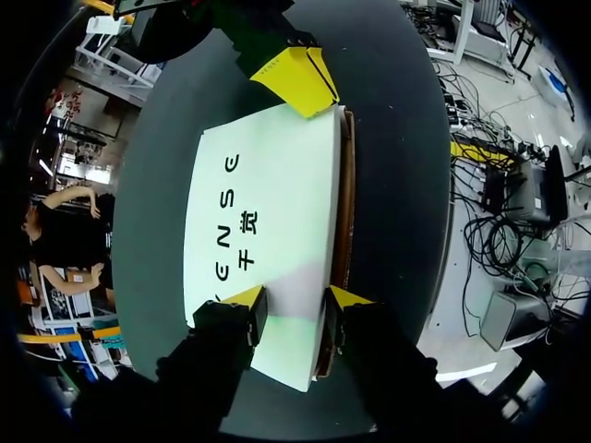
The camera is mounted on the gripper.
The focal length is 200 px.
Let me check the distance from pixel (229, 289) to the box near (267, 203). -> Around 6.2 centimeters.
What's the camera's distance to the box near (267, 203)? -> Maybe 10.6 centimeters.
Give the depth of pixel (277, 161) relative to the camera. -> Pixel (277, 161) sits about 10.6 centimeters away.
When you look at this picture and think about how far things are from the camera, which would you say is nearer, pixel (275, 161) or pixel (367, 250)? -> Pixel (275, 161), it seems.
